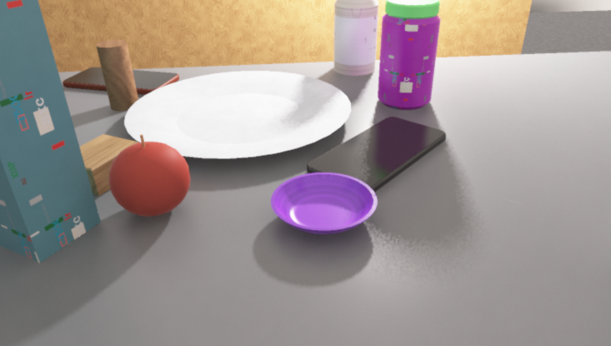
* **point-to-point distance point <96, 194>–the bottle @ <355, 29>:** 41 cm
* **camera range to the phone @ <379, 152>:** 48 cm
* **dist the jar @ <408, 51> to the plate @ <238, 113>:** 21 cm
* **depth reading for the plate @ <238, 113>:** 57 cm
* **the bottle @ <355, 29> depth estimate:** 67 cm
